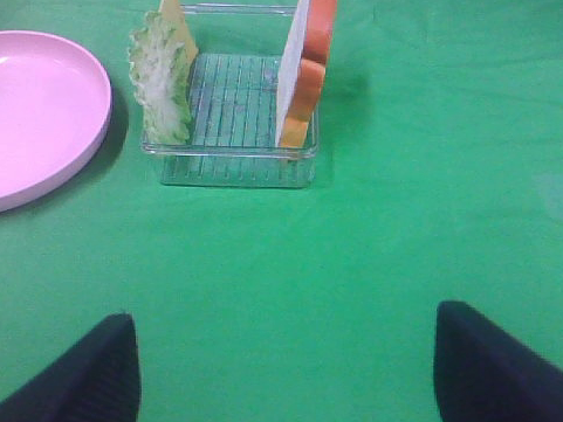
<question>what is distance of pixel column 365, row 56 to the camera
Roughly is fine. Spell it out.</question>
<answer>five hundred seventy-one millimetres</answer>
<question>Need depth of pixel column 376, row 147 from the camera. Roughly is fine. Spell it out.</question>
<answer>four hundred ninety-three millimetres</answer>
<question>What is the distance between the camera and pixel column 217, row 241? Roughly is fine. Spell it out.</question>
<answer>four hundred thirty millimetres</answer>
<question>For this image, determine the depth of pixel column 437, row 420. Roughly is fine. Spell it out.</question>
<answer>three hundred fifty-two millimetres</answer>
<question>Tell me how far into the scene pixel column 228, row 13 sits, measured from the camera. Roughly is fine. Spell it out.</question>
<answer>five hundred eighty-three millimetres</answer>
<question>i need the depth for pixel column 368, row 274
Roughly is fine. Spell it out.</question>
<answer>four hundred fourteen millimetres</answer>
<question>Tell me the distance from the viewpoint to pixel column 135, row 21. Roughly is fine. Spell it out.</question>
<answer>six hundred one millimetres</answer>
<question>Kindly provide the distance between pixel column 365, row 56 and pixel column 217, row 241. Roughly is fine. Spell it out.</question>
<answer>two hundred fifty-nine millimetres</answer>
